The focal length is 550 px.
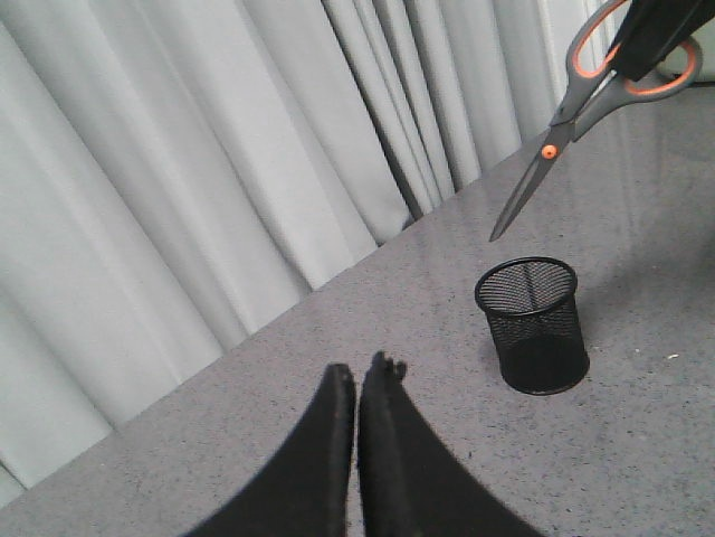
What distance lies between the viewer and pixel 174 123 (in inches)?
25.58

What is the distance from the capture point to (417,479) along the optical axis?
72mm

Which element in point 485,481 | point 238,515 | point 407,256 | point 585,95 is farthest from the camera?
point 407,256

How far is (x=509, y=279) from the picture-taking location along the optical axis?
1.708ft

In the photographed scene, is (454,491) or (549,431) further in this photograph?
(549,431)

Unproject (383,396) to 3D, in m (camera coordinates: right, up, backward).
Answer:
(0.004, -0.026, -0.095)

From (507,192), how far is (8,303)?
68.9 cm

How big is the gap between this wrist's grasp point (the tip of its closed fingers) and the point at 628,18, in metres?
0.342

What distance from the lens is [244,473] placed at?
1.783ft

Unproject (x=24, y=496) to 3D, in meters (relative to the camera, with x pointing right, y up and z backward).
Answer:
(-0.373, -0.279, -0.620)

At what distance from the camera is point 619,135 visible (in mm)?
925

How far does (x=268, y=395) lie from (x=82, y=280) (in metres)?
0.250

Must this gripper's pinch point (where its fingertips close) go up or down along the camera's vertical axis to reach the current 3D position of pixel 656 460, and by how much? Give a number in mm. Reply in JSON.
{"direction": "down", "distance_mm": 127}

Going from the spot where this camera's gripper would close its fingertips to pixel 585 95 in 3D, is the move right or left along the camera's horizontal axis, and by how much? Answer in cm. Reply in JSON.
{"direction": "right", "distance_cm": 15.1}

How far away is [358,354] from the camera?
648 millimetres

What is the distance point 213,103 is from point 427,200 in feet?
1.308

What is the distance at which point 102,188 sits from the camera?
61.0 cm

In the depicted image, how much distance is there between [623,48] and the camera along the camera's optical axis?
353 millimetres

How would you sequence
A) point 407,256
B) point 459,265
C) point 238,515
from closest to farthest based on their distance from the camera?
1. point 238,515
2. point 459,265
3. point 407,256

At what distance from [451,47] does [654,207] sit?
417mm

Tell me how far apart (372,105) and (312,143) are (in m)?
0.147

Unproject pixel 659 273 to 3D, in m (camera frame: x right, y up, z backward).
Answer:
(0.323, -0.029, -0.596)

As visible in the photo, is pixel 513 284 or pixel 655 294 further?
pixel 655 294

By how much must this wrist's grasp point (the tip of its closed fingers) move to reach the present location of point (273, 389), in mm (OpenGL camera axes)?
(-98, -134, -525)

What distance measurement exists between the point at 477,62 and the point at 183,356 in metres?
0.674

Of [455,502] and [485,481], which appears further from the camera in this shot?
[485,481]

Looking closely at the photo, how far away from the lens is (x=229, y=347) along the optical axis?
763 mm
